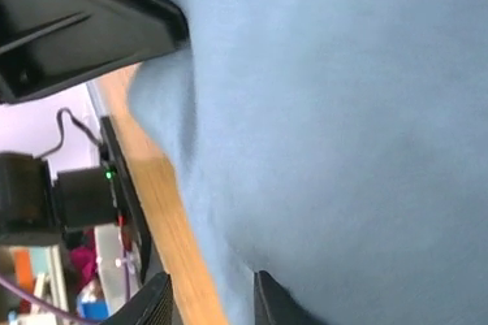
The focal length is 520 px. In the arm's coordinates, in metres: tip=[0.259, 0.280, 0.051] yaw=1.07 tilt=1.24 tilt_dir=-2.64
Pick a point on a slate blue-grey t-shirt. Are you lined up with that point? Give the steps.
Slate blue-grey t-shirt: pixel (397, 118)
Where the gripper would land if it went straight down: (267, 270)
Gap right in the image ≈ 0.038 m
Gap up in the image ≈ 0.050 m
Image right, in the arm's axes = (cos(yaw), sin(yaw)) = (cos(1.07), sin(1.07)) = (0.480, 0.877)
Image up, in the arm's axes = (-sin(yaw), cos(yaw)) = (-0.877, 0.480)
Move = gap right × image right + gap up × image up = 0.038 × (0.480, 0.877) + 0.050 × (-0.877, 0.480) = (-0.026, 0.057) m
Target = tip + move = (0.259, 0.280) + (-0.026, 0.057) = (0.233, 0.337) m
Distance to move = √((-0.026)² + 0.057²) = 0.063 m
Lined up (within 0.02 m)? 0.063 ≥ 0.02, so no
